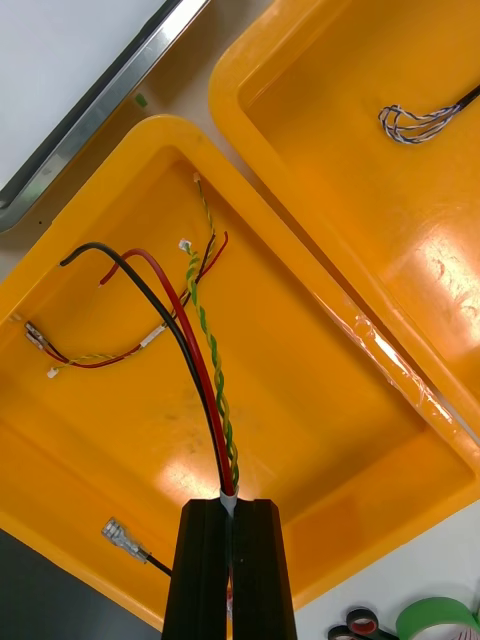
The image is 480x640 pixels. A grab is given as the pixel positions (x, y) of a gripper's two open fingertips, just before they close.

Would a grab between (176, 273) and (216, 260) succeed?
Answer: Yes

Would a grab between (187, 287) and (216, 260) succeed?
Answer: Yes

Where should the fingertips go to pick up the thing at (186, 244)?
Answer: [[174, 271], [215, 254]]

